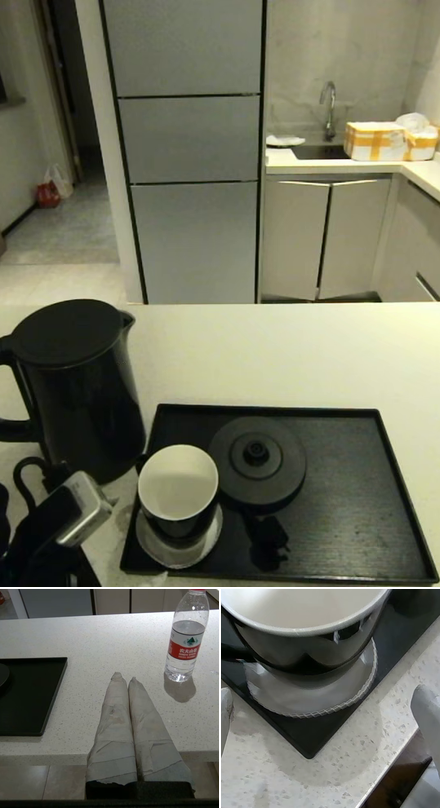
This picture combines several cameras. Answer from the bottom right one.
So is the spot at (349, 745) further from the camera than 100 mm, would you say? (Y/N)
Y
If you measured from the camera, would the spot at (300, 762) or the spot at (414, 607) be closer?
the spot at (300, 762)
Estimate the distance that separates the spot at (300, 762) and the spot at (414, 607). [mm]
about 172 mm
